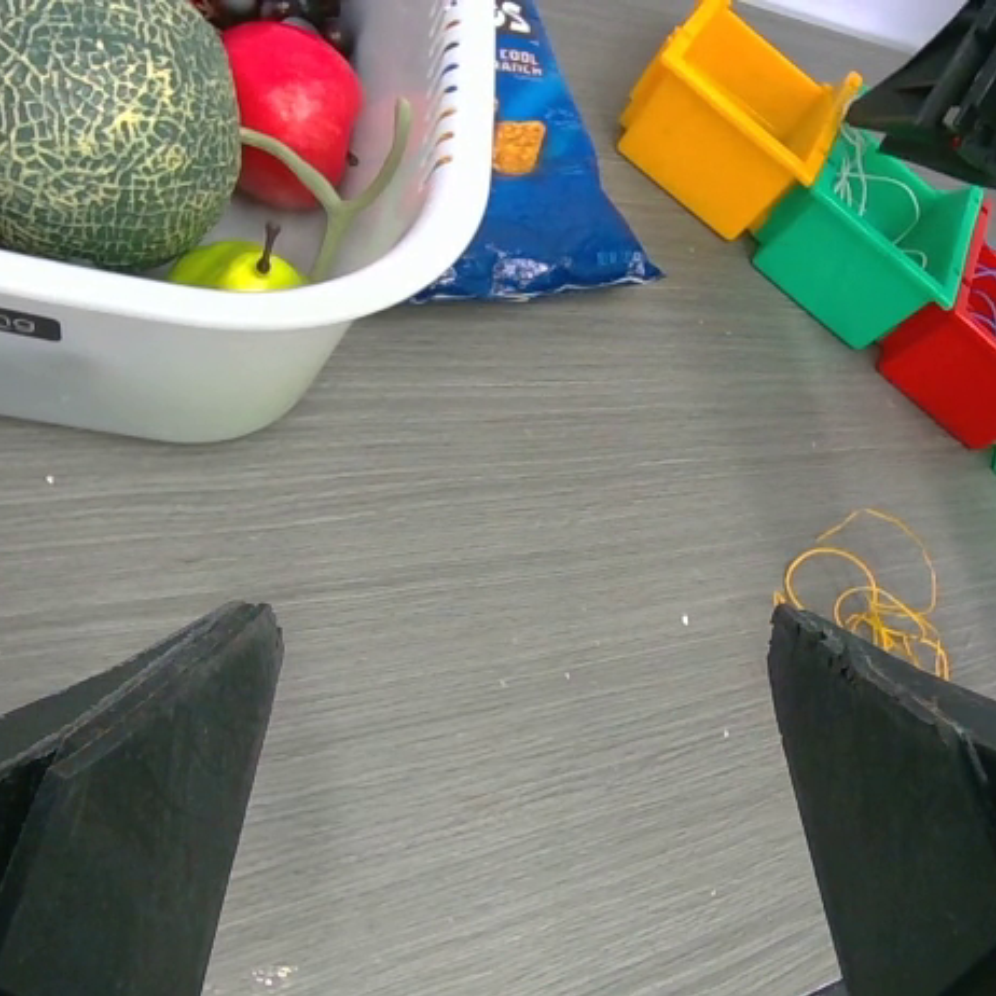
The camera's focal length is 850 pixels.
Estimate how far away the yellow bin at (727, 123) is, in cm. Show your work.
True size ≈ 12.5 cm
Edges: (644, 71), (818, 171)
Size in the image = sqrt((818 - 644)^2 + (171 - 71)^2) = 201 px
Depth = focal length * true size / size in the image = 850 * 12.5 / 201 = 52.9 cm
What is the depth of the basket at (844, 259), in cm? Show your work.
True size ≈ 11.6 cm
Edges: (816, 184), (953, 302)
Size in the image = sqrt((953 - 816)^2 + (302 - 184)^2) = 181 px
Depth = focal length * true size / size in the image = 850 * 11.6 / 181 = 54.5 cm
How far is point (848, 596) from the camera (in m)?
0.515
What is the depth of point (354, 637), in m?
0.370
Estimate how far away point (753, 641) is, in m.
0.470
